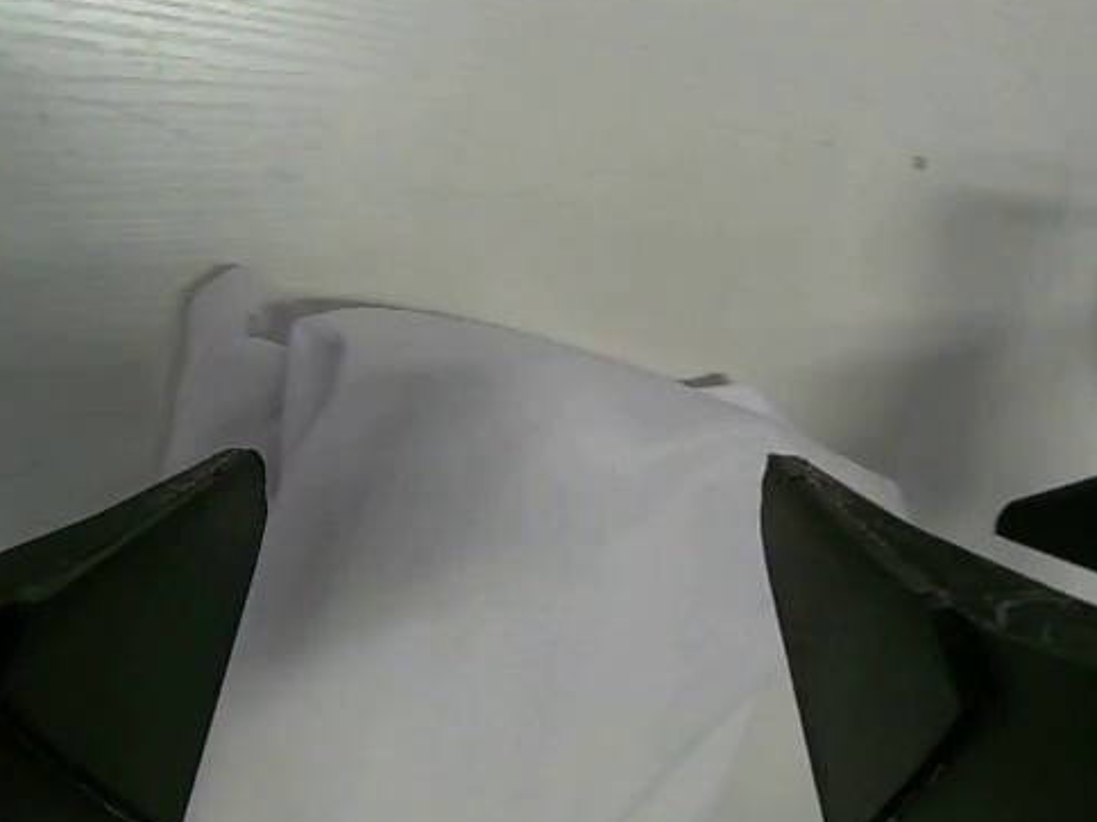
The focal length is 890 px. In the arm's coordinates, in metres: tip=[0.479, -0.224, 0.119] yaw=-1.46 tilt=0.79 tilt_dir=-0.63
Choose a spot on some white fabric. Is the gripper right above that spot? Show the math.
White fabric: pixel (508, 646)
Spot straight below the gripper: (309, 339)
Gap right in the picture ≈ 0.062 m
Gap up in the picture ≈ -0.121 m
Picture right, in the arm's axes = (cos(yaw), sin(yaw)) = (cos(-1.46), sin(-1.46)) = (0.111, -0.994)
Picture up, in the arm's axes = (-sin(yaw), cos(yaw)) = (0.994, 0.111)
Move = gap right × picture right + gap up × picture up = 0.062 × (0.111, -0.994) + (-0.121) × (0.994, 0.111) = (-0.113, -0.075) m
New position = tip + move = (0.479, -0.224) + (-0.113, -0.075) = (0.366, -0.299) m
Length of the move = √((-0.113)² + (-0.075)²) = 0.136 m
Lined up (within 0.02 m)? 0.136 ≥ 0.02, so no
